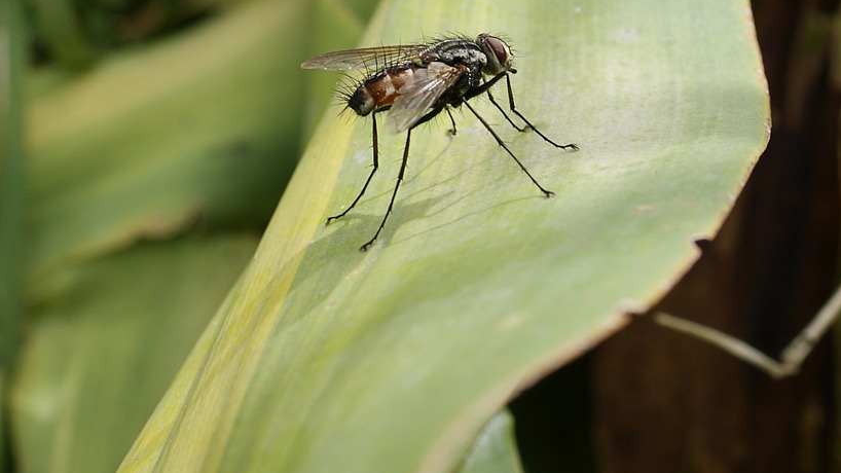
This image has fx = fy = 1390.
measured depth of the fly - 7.5 centimeters
